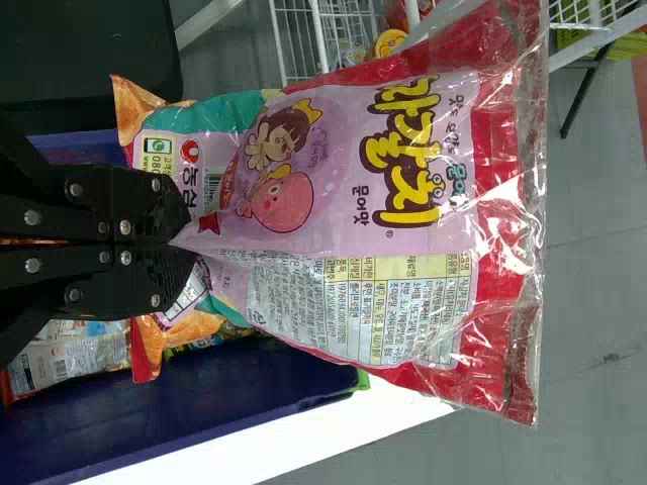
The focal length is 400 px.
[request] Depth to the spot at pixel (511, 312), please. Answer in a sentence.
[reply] From where the picture was taken, the spot at pixel (511, 312) is about 5.9 inches away.
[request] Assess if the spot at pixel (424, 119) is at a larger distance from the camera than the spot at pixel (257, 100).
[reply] Nope.
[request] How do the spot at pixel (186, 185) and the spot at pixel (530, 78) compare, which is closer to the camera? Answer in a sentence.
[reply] Comparing the spot at pixel (186, 185) with the spot at pixel (530, 78), the nearer to the camera is the spot at pixel (530, 78).
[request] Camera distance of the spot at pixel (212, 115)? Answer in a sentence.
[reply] The image puts the spot at pixel (212, 115) at a depth of 7.9 inches.
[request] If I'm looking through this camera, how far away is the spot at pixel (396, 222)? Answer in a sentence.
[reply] The spot at pixel (396, 222) has a depth from the camera of 5.3 inches.
